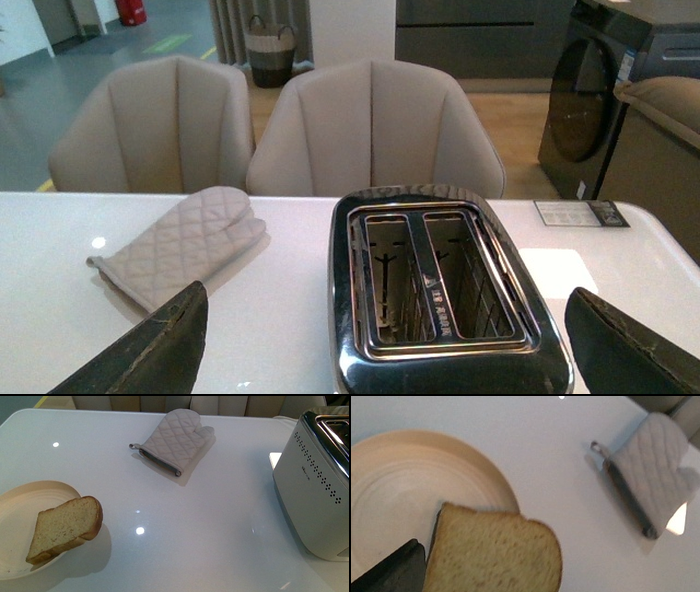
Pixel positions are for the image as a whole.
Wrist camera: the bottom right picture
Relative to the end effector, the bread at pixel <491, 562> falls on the left.
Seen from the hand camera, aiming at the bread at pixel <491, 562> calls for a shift down.
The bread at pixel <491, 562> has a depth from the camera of 0.380 m.
